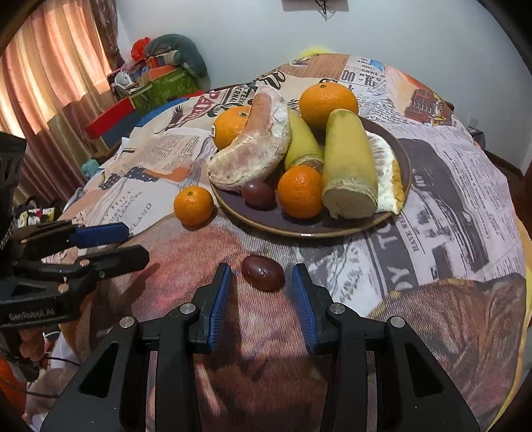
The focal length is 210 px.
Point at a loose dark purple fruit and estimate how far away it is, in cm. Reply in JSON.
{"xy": [263, 272], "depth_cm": 11.7}
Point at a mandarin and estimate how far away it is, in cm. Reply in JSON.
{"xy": [194, 205], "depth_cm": 15.4}
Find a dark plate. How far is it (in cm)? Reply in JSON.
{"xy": [299, 234], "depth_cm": 12.8}
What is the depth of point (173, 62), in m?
1.12
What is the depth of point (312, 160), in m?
0.15
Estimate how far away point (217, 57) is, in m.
1.20
